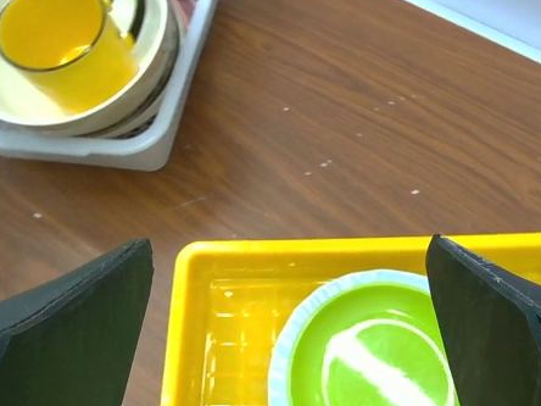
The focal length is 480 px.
The surface at [15, 379] lies at roughly 3 inches from the camera.
The depth at the surface at [261, 154] is 20 inches.
The z-distance from the camera to the surface at [440, 205] is 18 inches.
Measured in 3D, the distance from the surface at [233, 57] to the surface at [15, 379] is 21 inches.
The picture puts the surface at [233, 57] at a depth of 22 inches.
The surface at [77, 381] appears at a camera distance of 4 inches.
